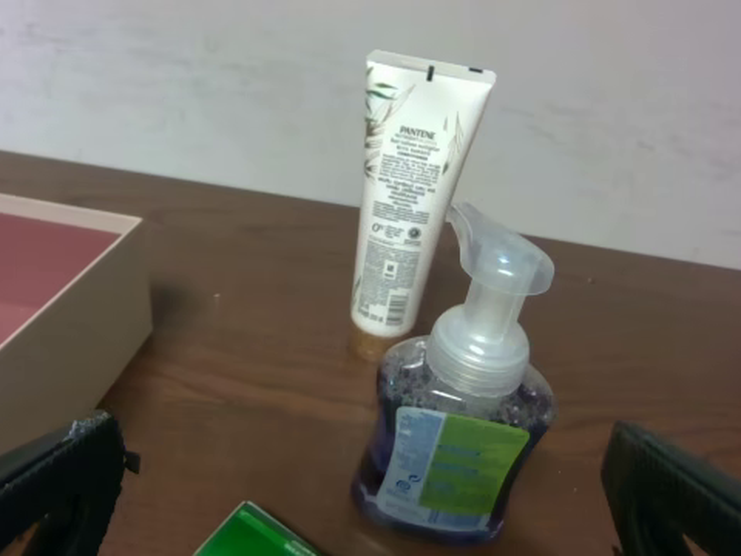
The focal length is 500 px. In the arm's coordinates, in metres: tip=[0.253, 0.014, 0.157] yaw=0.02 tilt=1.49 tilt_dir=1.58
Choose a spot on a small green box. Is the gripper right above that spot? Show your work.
Small green box: pixel (253, 533)
Where the gripper would land: below the picture
Offset right in the picture ~ -0.035 m
Offset up in the picture ~ 0.074 m
Picture right, in the arm's axes = (cos(yaw), sin(yaw)) = (cos(0.02), sin(0.02)) = (1.000, 0.020)
Picture up, in the arm's axes = (-sin(yaw), cos(yaw)) = (-0.020, 1.000)
Move = offset right * picture right + offset up * picture up = -0.035 * (1.000, 0.020) + 0.074 * (-0.020, 1.000) = (-0.036, 0.073) m
Goal = tip + move = (0.253, 0.014) + (-0.036, 0.073) = (0.217, 0.087) m
Length of the move = sqrt((-0.036)**2 + 0.073**2) = 0.081 m
Lined up (within 0.02 m)? 0.081 >= 0.02, so no
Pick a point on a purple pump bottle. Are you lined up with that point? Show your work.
Purple pump bottle: pixel (462, 417)
Where the gripper would land: below the picture
Offset right in the picture ~ 0.049 m
Offset up in the picture ~ 0.086 m
Picture right, in the arm's axes = (cos(yaw), sin(yaw)) = (cos(0.02), sin(0.02)) = (1.000, 0.020)
Picture up, in the arm's axes = (-sin(yaw), cos(yaw)) = (-0.020, 1.000)
Move = offset right * picture right + offset up * picture up = 0.049 * (1.000, 0.020) + 0.086 * (-0.020, 1.000) = (0.047, 0.087) m
Goal = tip + move = (0.253, 0.014) + (0.047, 0.087) = (0.300, 0.101) m
Length of the move = sqrt(0.047**2 + 0.087**2) = 0.099 m
Lined up (within 0.02 m)? 0.099 >= 0.02, so no
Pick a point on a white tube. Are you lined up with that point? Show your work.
White tube: pixel (411, 193)
Where the gripper would land: below the picture
Offset right in the picture ~ 0.035 m
Offset up in the picture ~ 0.233 m
Picture right, in the arm's axes = (cos(yaw), sin(yaw)) = (cos(0.02), sin(0.02)) = (1.000, 0.020)
Picture up, in the arm's axes = (-sin(yaw), cos(yaw)) = (-0.020, 1.000)
Move = offset right * picture right + offset up * picture up = 0.035 * (1.000, 0.020) + 0.233 * (-0.020, 1.000) = (0.030, 0.234) m
Goal = tip + move = (0.253, 0.014) + (0.030, 0.234) = (0.283, 0.248) m
Length of the move = sqrt(0.030**2 + 0.234**2) = 0.236 m
Lined up (within 0.02 m)? 0.236 >= 0.02, so no
